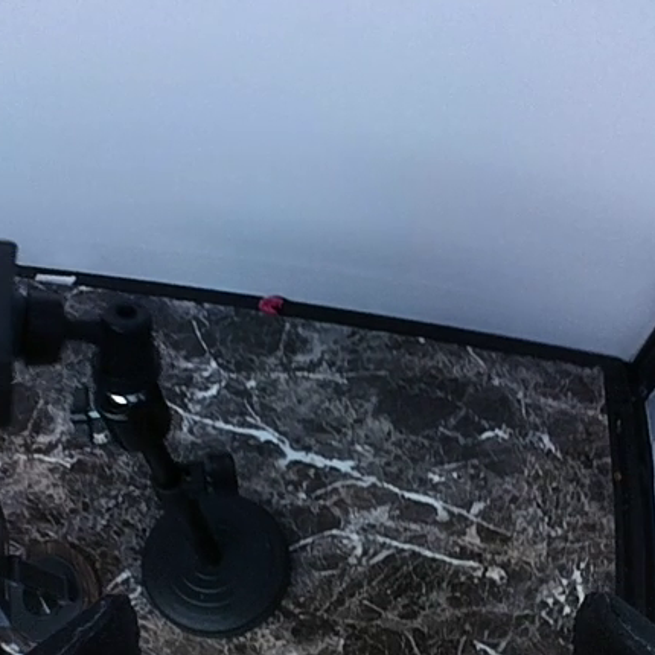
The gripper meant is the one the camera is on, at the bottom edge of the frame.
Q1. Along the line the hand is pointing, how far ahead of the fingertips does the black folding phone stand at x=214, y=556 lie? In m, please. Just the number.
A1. 0.182

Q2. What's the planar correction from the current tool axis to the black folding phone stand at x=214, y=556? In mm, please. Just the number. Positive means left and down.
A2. (+97, +172)

